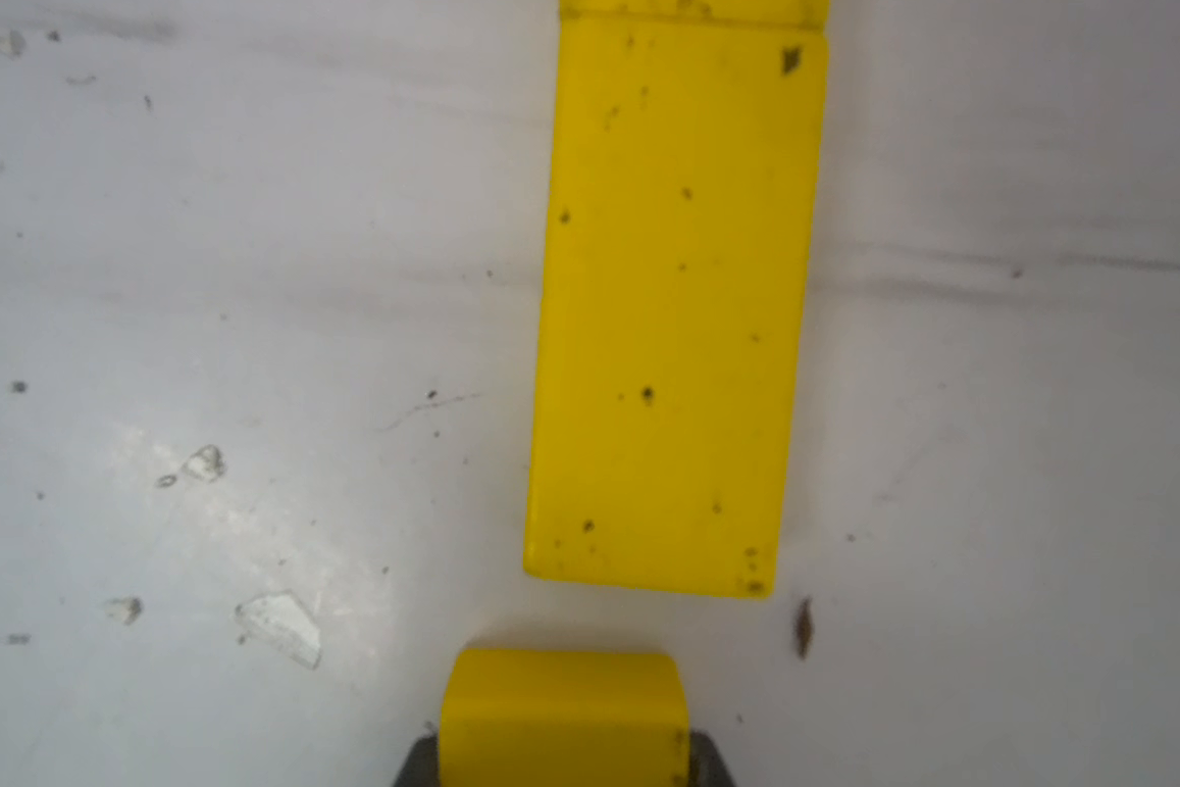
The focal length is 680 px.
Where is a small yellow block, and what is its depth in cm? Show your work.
Location: (690, 106)
Edge pixels: (544, 295), (799, 315)
Size in the image = sqrt((799 - 544)^2 + (315 - 295)^2) = 256 px
True size: about 2.9 cm
Depth = focal length * true size / size in the image = 680 * 2.9 / 256 = 7.7 cm
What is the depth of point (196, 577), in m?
0.096
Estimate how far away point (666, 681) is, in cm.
8.8
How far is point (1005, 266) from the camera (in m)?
0.091
